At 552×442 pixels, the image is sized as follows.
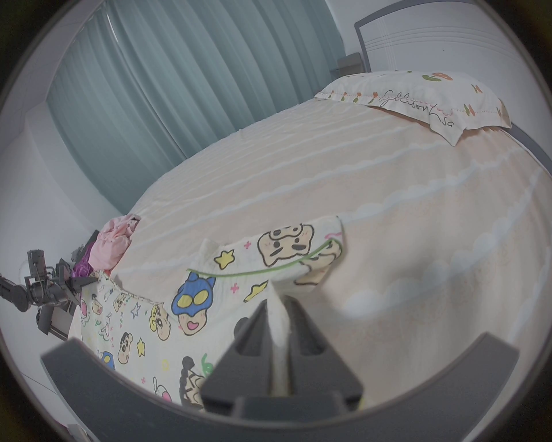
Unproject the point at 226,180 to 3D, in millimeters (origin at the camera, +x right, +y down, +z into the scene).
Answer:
(-106, -87, 302)

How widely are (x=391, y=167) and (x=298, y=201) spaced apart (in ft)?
0.397

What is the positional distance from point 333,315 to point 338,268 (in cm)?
3.4

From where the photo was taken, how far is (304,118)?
0.429 meters

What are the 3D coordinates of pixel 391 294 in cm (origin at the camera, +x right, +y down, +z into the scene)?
(7.3, 4.6, 7.3)

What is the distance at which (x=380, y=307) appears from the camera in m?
0.072

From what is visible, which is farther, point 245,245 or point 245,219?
point 245,219

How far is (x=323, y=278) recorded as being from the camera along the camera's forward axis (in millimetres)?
100

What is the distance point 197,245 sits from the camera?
189mm

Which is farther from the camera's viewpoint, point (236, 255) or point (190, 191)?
point (190, 191)

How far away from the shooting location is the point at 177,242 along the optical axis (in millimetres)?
216

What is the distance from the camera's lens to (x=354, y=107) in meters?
0.345

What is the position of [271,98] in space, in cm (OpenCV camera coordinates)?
(-3.2, -96.4, 97.0)

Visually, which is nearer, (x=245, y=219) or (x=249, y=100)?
(x=245, y=219)

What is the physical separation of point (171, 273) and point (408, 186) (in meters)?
0.301

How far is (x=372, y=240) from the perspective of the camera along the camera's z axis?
0.336ft

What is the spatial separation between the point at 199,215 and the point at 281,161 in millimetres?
176

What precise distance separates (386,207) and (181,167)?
3.470ft

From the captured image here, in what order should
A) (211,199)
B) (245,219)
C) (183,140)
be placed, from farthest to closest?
(183,140)
(211,199)
(245,219)

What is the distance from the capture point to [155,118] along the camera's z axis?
0.931 meters

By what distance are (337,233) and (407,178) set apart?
108 mm

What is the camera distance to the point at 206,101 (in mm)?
925

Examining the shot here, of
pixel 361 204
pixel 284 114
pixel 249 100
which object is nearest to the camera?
pixel 361 204
